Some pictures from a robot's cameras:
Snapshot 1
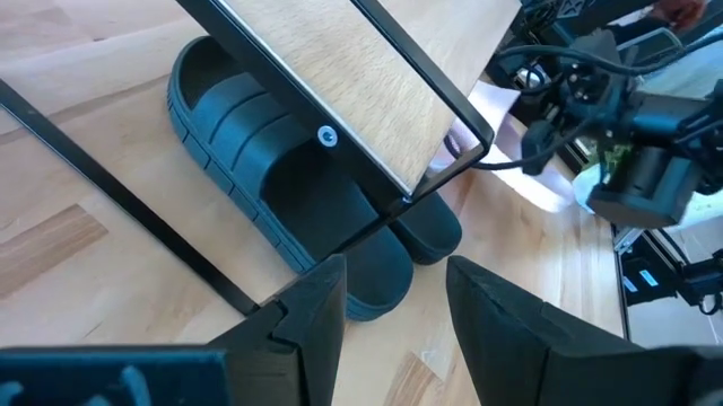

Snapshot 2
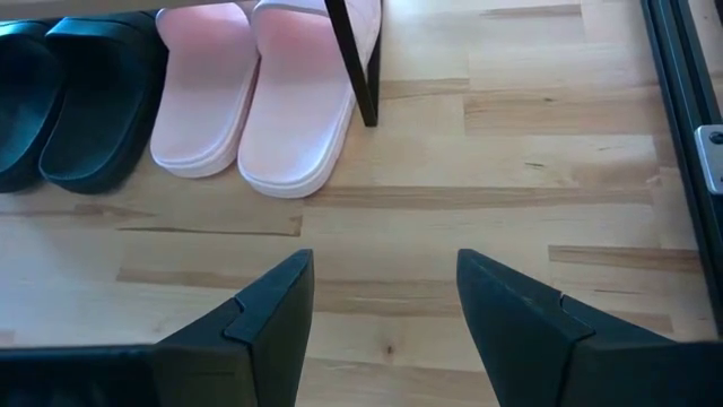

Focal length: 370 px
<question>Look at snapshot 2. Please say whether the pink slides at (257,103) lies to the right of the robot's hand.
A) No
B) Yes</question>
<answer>A</answer>
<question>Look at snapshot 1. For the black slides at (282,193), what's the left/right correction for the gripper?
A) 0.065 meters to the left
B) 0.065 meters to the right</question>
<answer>A</answer>
